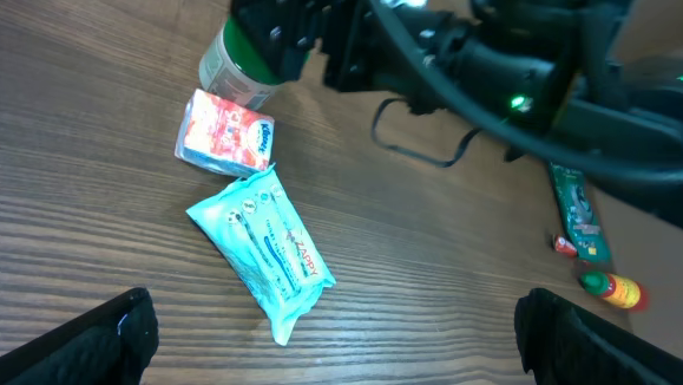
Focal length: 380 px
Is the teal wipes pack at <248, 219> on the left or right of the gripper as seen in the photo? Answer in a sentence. To center on the teal wipes pack at <248, 219>, the arm must translate left.
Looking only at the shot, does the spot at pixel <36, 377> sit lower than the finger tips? Yes.
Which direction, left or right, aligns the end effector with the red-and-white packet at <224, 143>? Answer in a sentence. The lateral correction needed for the red-and-white packet at <224, 143> is to the left.
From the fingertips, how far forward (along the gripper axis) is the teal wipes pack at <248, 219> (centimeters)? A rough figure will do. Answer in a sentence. Moving straight along its axis, the tool tip reaches the level of the teal wipes pack at <248, 219> after 18 cm.
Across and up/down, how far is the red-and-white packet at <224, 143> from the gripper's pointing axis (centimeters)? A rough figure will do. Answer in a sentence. In the gripper's own frame, pointing the fingers straight at the red-and-white packet at <224, 143> calls for a shift of 9 cm left and 4 cm down.
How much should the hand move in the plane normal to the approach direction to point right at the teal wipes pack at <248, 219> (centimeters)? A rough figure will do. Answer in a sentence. The alignment correction needed for the teal wipes pack at <248, 219> in the end effector's frame is 7 cm left and 9 cm down.
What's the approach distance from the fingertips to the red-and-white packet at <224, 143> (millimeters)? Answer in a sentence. Along the gripper's pointing direction, the red-and-white packet at <224, 143> lies ahead of the fingertips by 211 mm.
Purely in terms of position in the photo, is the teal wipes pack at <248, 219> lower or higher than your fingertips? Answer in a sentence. In the photo, the teal wipes pack at <248, 219> appears higher than the fingertips.
